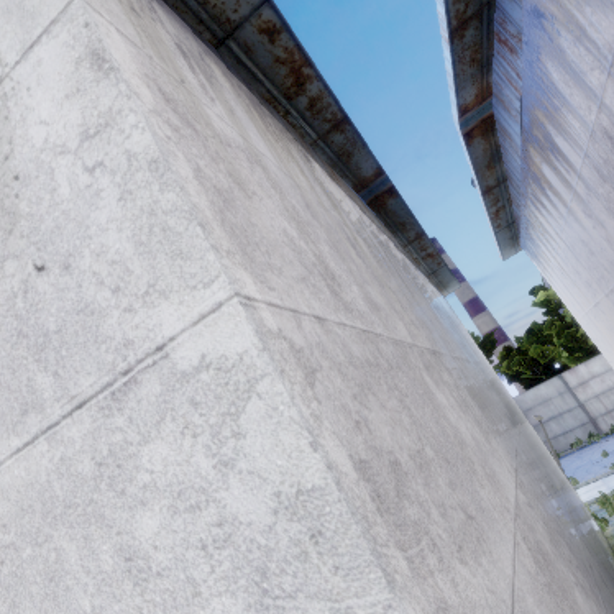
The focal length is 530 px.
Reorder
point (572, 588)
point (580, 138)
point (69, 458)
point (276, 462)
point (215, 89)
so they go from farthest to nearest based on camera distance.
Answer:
point (580, 138)
point (572, 588)
point (215, 89)
point (69, 458)
point (276, 462)

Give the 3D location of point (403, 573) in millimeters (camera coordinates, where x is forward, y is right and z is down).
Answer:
(1440, 249, 724)

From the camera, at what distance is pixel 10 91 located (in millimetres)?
2030

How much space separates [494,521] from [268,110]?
410cm

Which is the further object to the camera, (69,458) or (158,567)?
(69,458)

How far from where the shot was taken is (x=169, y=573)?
1.53 m

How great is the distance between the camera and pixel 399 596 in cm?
134

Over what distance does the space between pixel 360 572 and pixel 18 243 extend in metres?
1.66

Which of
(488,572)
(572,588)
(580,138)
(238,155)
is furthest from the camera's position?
(580,138)

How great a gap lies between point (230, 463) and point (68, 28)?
173cm

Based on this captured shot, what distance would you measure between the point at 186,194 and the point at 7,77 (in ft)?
3.49

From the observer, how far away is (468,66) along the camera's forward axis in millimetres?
7742

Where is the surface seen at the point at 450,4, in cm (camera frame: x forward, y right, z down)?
(607, 149, -326)

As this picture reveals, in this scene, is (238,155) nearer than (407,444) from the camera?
No

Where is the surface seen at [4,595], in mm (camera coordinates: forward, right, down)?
(1754, -1112, 1057)

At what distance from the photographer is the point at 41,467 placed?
176 centimetres

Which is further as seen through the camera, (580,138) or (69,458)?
(580,138)

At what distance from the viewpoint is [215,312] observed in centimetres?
158

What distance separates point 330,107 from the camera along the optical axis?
6.54 meters

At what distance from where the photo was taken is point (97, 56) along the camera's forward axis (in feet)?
6.15

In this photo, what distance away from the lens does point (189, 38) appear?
3658 mm

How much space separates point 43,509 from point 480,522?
6.58 ft

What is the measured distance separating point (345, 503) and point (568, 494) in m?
11.7
